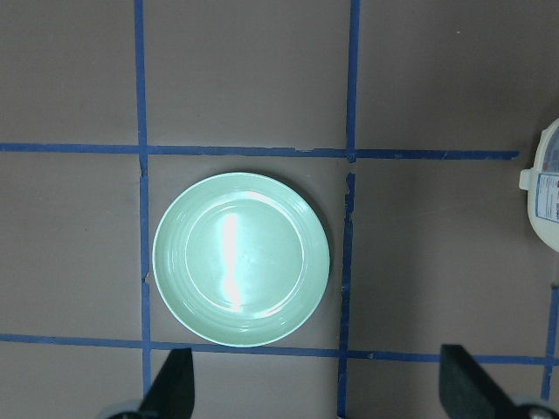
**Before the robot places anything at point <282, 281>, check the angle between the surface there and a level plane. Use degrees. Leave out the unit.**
1

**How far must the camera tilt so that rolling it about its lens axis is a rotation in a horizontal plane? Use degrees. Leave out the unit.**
8

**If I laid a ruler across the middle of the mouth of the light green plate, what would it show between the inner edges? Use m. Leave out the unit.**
0.19

